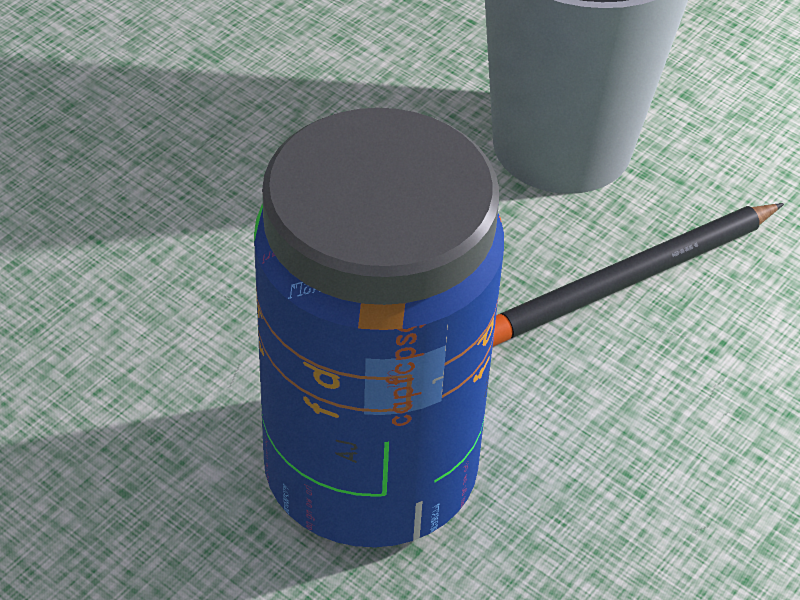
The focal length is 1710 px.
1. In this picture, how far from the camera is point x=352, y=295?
451 mm
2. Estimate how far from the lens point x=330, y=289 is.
452 mm
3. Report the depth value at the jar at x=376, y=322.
456 mm
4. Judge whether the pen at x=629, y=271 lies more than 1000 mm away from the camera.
No
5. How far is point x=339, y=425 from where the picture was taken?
490 mm
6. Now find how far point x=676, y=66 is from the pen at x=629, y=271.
126 mm
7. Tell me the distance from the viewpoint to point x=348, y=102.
679 mm
